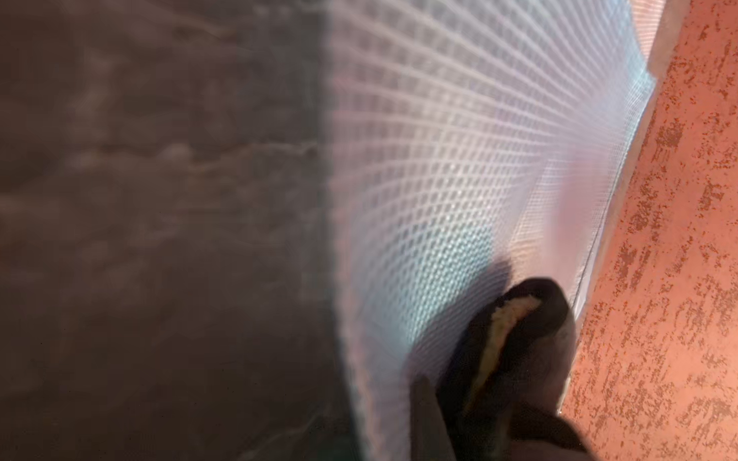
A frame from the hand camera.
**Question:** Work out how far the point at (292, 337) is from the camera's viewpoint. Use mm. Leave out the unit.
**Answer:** 62

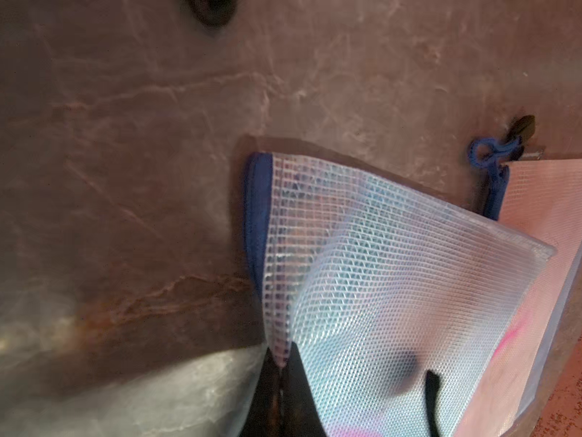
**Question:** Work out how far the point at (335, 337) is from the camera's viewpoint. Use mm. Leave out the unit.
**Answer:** 116

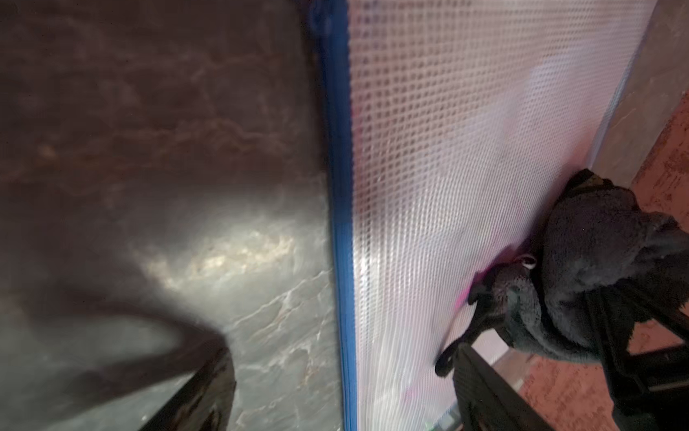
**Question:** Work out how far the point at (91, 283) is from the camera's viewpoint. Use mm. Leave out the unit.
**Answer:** 66

